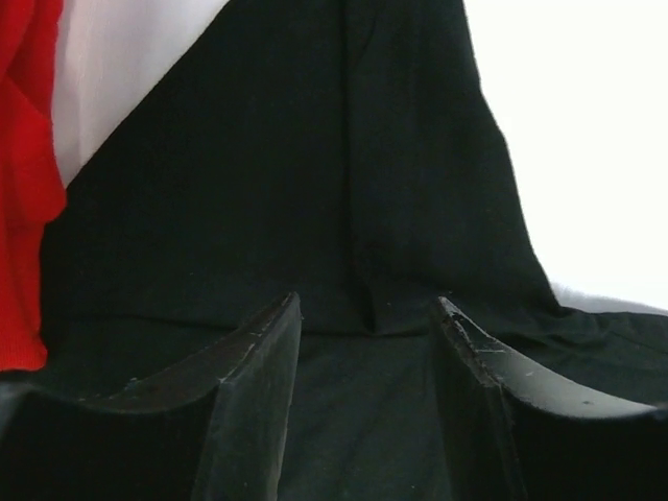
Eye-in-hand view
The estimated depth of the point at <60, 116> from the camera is 135 millimetres.
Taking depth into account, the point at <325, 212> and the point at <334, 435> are 100 millimetres apart.
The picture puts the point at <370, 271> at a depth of 174 millimetres.
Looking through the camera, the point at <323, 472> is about 201 millimetres away.
